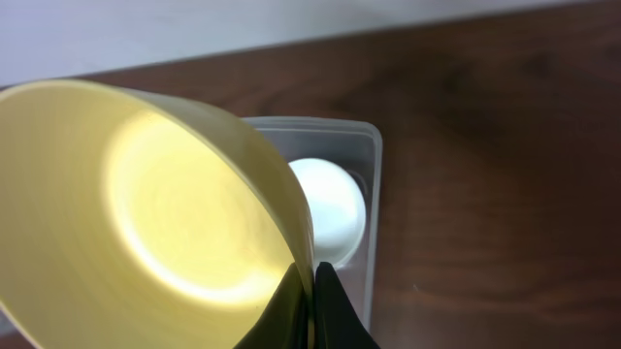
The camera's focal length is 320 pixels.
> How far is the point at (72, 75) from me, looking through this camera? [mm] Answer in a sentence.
The range from the camera to the point at (72, 75) is 550 mm.
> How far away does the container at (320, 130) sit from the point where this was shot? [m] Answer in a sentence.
The container at (320, 130) has a depth from the camera of 0.397 m.
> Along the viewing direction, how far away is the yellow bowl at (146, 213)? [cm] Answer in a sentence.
The distance between the lens and the yellow bowl at (146, 213) is 14.8 cm.
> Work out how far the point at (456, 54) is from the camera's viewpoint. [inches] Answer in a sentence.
In camera coordinates, the point at (456, 54) has a depth of 14.8 in.
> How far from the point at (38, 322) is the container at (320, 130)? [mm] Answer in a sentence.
From the container at (320, 130) to the point at (38, 322) it is 320 mm.
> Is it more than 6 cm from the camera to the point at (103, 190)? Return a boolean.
true
